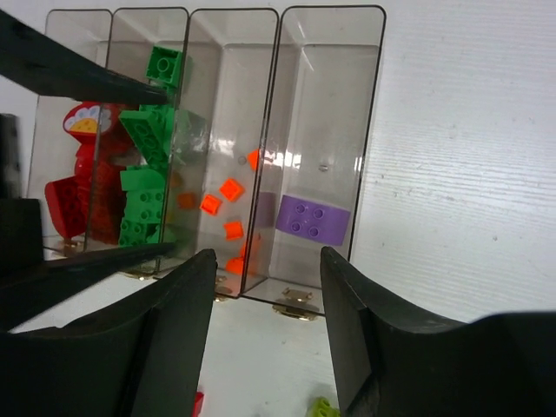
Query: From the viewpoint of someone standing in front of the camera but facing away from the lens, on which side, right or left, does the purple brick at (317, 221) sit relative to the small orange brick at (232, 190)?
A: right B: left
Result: A
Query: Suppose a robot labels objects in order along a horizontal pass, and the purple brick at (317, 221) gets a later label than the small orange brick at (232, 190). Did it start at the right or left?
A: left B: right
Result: A
